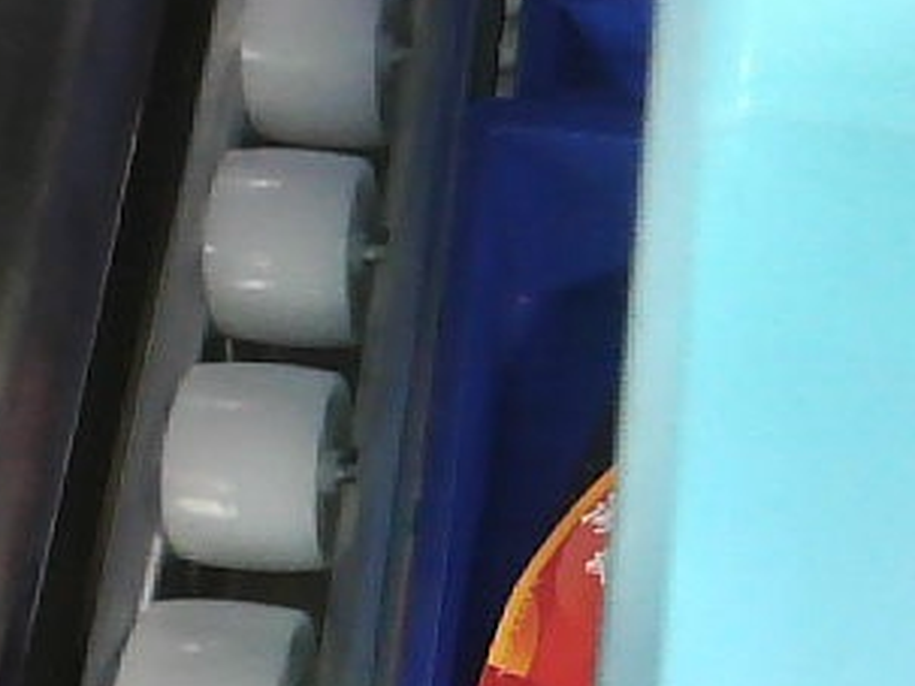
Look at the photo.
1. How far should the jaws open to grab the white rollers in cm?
Around 3 centimetres across.
